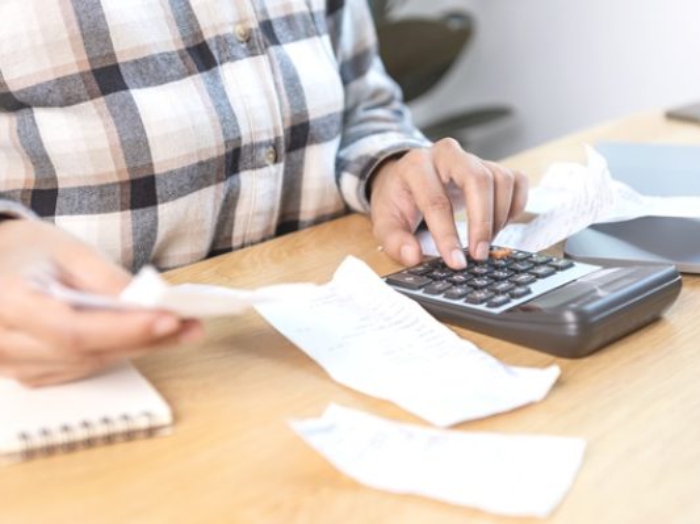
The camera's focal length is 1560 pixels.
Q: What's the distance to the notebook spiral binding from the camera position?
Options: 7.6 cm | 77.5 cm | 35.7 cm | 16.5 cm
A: 77.5 cm
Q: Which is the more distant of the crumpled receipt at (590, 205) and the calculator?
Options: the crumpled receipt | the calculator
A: the crumpled receipt
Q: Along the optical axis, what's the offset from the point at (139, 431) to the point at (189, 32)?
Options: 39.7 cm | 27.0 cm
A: 27.0 cm
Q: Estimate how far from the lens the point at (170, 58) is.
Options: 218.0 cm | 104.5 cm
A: 104.5 cm
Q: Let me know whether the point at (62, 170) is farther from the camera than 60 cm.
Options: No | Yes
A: Yes
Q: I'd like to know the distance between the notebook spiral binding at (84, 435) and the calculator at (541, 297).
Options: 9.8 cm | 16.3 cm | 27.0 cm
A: 27.0 cm
